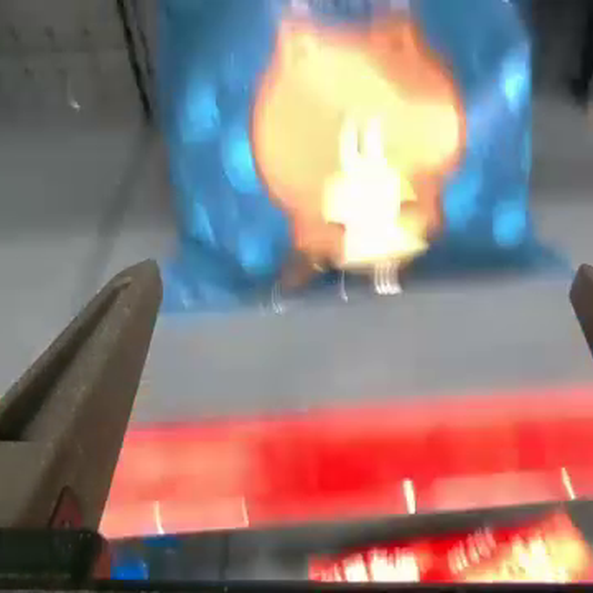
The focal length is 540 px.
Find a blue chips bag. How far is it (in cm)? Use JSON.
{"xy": [346, 104], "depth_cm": 20.4}
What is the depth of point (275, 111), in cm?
20.6
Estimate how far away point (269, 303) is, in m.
0.254
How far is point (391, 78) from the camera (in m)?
0.203
